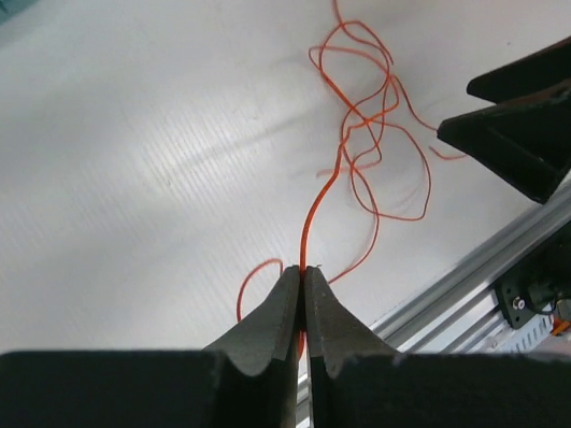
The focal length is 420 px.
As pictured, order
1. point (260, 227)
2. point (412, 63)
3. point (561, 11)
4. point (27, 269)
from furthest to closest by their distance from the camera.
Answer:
point (561, 11) → point (412, 63) → point (260, 227) → point (27, 269)

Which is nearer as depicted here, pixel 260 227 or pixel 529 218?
pixel 260 227

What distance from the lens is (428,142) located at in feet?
1.352

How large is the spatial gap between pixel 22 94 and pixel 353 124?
0.251m

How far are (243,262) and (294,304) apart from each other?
0.251 metres

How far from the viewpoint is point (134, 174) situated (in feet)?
1.035

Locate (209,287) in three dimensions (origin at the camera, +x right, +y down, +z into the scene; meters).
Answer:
(-0.062, 0.060, 0.345)

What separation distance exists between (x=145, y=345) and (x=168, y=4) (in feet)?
0.839

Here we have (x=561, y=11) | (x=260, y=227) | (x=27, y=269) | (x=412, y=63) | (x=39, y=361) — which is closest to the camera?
(x=39, y=361)

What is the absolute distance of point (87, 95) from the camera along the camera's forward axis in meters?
0.299

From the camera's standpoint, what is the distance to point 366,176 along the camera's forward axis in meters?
0.389

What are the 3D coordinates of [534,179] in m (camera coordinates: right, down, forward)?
(0.150, -0.021, 0.246)

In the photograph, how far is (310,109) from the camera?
36.2 centimetres

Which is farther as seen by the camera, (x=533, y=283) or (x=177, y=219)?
(x=533, y=283)

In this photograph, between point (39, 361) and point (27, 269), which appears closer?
point (39, 361)

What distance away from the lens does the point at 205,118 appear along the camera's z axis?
0.331 m

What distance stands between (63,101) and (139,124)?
49mm

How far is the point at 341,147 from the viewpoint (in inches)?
14.82

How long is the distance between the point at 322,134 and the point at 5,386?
35.0 cm

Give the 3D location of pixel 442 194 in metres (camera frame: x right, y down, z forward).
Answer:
(0.161, -0.020, 0.425)

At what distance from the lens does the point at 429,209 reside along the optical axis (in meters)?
0.421

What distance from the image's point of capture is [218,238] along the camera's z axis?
0.343 m

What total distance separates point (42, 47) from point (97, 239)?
0.132 meters
